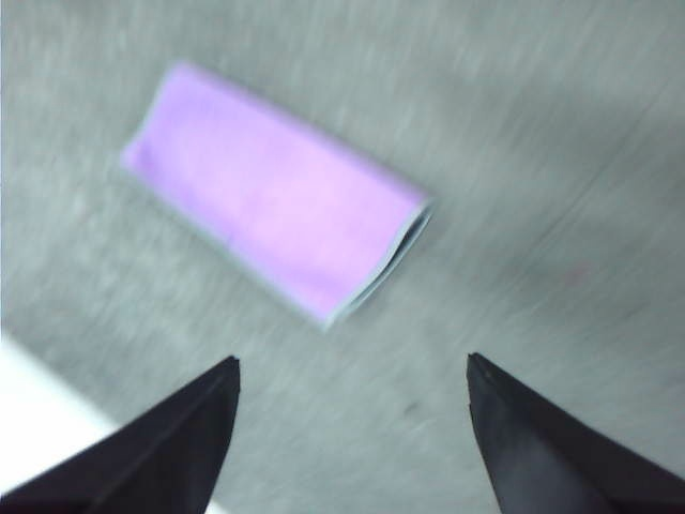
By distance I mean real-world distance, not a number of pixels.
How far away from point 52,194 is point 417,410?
0.372 metres

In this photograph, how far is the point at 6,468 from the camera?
1.280 ft

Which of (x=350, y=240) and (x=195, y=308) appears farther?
(x=195, y=308)

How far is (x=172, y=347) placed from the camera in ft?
1.212

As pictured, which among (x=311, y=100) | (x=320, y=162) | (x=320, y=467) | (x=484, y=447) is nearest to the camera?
(x=484, y=447)

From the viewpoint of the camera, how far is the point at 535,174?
0.317m

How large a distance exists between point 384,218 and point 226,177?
13.6 centimetres

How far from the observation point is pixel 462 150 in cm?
33.6

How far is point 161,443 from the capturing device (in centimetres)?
8.2

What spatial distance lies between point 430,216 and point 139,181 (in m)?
0.250

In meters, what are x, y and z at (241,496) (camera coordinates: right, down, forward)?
(-0.074, 0.162, 0.328)

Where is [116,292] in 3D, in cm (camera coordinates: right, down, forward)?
(-19.2, 3.0, 39.6)

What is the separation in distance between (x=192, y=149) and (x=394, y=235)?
186 millimetres

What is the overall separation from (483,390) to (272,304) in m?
0.261

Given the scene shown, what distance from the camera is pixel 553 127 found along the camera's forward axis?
320 millimetres

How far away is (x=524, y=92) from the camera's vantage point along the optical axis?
13.02 inches

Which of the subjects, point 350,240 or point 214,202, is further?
point 214,202

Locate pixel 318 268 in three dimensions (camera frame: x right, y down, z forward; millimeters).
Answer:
(-23, 9, 337)

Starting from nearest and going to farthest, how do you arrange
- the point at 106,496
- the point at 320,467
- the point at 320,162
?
the point at 106,496
the point at 320,467
the point at 320,162

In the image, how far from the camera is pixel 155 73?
435mm

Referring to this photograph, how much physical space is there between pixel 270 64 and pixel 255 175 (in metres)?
0.099

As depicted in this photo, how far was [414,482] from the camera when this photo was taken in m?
0.297

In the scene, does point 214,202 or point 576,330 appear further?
point 214,202
